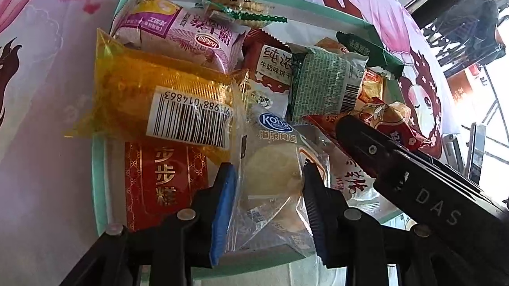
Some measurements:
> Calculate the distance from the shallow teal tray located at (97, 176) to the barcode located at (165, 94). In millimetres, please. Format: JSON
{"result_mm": 64}
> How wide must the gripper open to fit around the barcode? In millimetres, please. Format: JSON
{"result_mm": 22}
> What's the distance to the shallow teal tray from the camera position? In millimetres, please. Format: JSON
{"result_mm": 104}
